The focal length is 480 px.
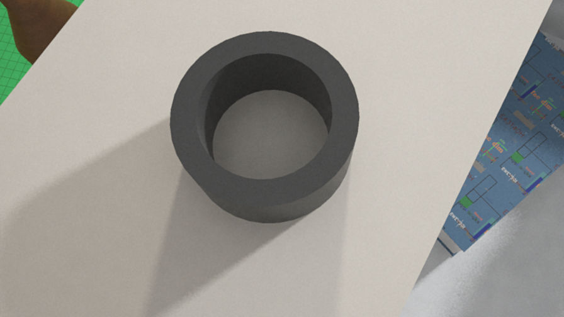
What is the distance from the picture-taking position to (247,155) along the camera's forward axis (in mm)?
312

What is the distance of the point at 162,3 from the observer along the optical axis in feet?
1.154

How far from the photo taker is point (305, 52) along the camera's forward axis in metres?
0.278

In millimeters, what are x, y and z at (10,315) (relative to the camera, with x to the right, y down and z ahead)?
(-163, 94, 289)

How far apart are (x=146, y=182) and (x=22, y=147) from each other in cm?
9.0

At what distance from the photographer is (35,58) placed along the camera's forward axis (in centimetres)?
48.4

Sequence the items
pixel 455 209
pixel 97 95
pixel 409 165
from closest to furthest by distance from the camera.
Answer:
pixel 409 165, pixel 97 95, pixel 455 209

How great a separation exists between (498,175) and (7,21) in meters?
1.992

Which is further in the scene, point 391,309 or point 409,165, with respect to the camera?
point 409,165

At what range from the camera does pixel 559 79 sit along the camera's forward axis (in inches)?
17.22

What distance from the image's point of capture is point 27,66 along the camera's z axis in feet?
5.902

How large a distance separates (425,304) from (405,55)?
0.717 feet

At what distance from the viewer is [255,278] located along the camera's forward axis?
28.7cm

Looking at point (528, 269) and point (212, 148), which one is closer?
point (212, 148)

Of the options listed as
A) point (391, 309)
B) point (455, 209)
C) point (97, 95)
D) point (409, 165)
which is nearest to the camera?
point (391, 309)

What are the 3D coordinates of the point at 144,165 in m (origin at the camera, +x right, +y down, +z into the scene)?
(-0.089, 0.005, 0.313)

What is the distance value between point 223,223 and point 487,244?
0.257m

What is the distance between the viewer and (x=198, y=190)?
1.004ft

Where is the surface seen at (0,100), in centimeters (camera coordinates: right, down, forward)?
(-102.9, -21.3, 176.1)

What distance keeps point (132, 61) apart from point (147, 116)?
0.045 metres

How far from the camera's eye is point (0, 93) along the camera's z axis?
1.770m

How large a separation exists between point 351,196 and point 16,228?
0.696 ft

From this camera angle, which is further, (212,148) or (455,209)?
(455,209)
